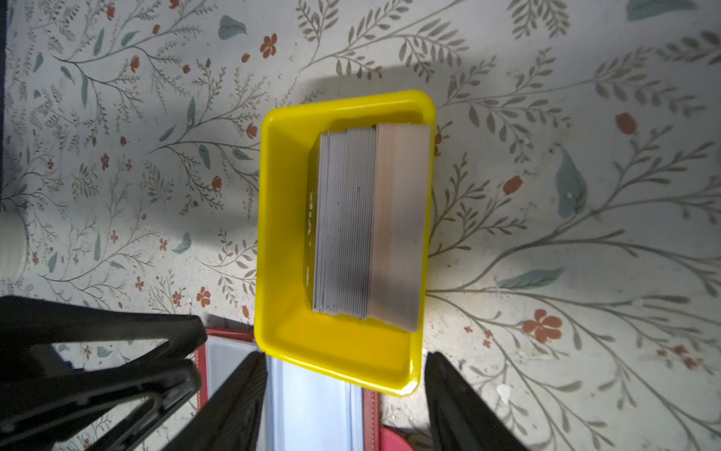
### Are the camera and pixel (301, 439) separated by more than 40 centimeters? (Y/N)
N

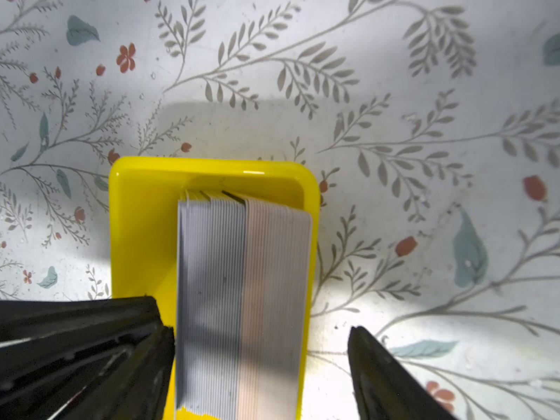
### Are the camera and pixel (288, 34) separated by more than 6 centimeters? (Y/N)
Y

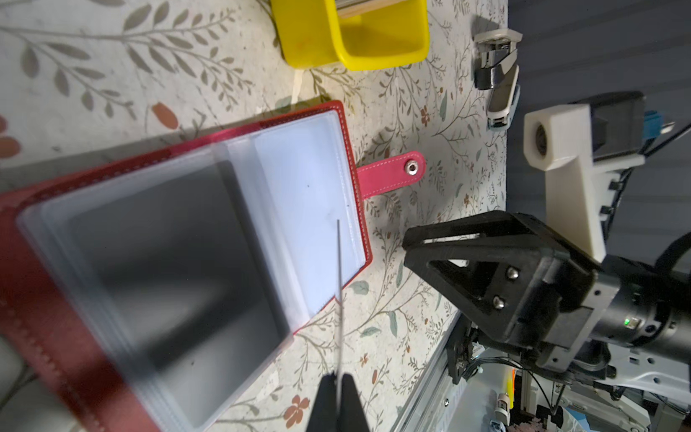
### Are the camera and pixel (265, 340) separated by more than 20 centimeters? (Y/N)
N

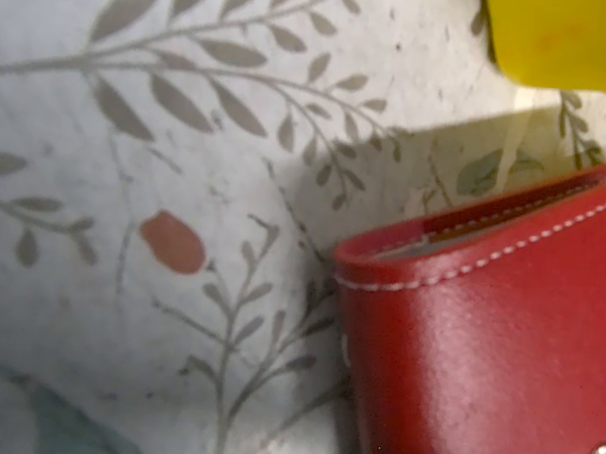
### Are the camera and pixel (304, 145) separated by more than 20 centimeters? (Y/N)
N

